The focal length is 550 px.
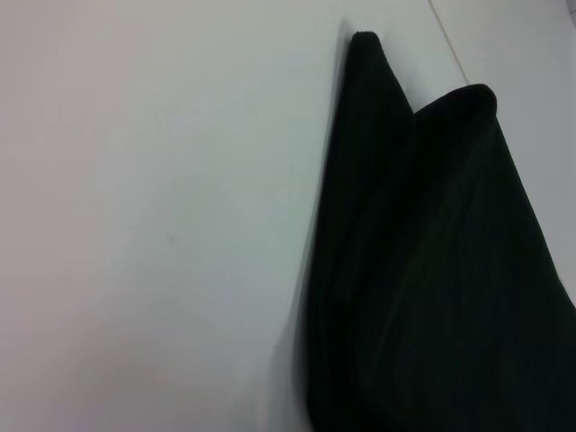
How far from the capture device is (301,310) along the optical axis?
18.9cm

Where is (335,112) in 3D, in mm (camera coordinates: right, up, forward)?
(22, 44, 230)

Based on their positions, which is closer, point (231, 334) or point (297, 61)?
point (231, 334)

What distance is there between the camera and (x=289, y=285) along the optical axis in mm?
185

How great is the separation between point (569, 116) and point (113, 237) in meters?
0.74

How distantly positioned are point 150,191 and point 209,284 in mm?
31

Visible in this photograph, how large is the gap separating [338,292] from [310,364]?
30 millimetres

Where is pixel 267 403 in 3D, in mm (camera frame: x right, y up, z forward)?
(-4, -56, 167)

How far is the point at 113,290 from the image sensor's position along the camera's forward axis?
0.13 metres

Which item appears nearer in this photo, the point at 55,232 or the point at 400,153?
the point at 55,232

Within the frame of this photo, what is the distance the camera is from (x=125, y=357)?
0.419 feet

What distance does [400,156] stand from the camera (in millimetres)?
261

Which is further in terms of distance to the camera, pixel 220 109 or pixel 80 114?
pixel 220 109

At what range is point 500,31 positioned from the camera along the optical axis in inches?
19.24

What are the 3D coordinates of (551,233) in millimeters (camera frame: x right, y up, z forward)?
(254, -14, 523)

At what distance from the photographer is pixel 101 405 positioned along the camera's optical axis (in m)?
0.12

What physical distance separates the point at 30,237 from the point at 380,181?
0.17m

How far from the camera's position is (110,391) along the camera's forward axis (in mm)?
123

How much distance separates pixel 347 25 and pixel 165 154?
14.0 centimetres

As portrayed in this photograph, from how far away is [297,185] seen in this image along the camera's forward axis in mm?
198

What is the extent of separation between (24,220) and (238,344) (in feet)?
0.23

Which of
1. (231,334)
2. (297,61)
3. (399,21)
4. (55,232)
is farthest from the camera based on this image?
(399,21)

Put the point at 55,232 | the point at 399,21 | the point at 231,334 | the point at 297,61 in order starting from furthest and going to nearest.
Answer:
the point at 399,21
the point at 297,61
the point at 231,334
the point at 55,232
